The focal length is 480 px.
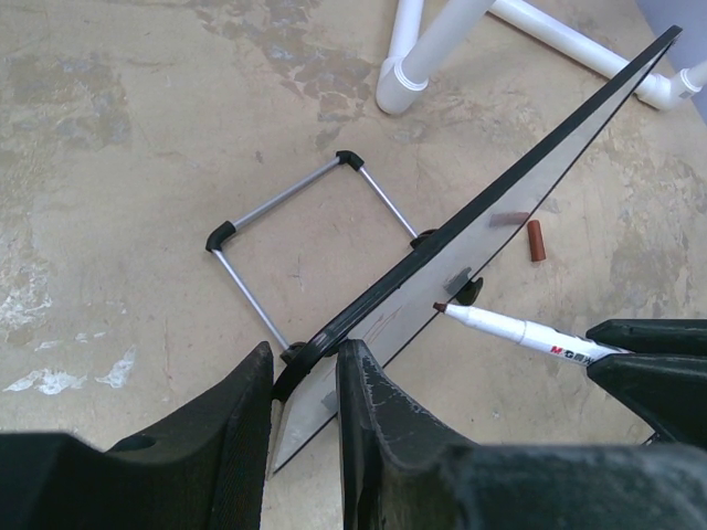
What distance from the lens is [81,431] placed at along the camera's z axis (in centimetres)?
28.1

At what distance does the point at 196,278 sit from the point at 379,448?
0.948 feet

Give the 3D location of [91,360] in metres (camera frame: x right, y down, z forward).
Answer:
(-0.167, 0.061, 0.294)

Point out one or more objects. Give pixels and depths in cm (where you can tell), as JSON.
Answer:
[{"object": "small red cap", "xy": [537, 241], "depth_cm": 46.5}, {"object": "thin wire stand", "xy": [287, 194]}]

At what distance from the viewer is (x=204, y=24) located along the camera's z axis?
39.8cm

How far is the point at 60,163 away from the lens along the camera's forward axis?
320 mm

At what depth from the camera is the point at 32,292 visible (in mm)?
291

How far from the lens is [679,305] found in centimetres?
53.1

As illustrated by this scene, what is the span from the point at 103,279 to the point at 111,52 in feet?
0.594

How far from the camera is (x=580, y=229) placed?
0.504 m

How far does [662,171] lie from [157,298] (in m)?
0.597

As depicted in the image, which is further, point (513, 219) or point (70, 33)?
point (70, 33)

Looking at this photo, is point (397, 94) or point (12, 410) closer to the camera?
point (12, 410)

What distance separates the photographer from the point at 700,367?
15.6 cm

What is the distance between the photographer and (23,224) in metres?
0.300

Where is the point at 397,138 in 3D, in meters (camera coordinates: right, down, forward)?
(0.040, -0.117, 0.442)

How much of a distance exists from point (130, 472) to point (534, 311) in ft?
1.470

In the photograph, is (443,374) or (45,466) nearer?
(45,466)
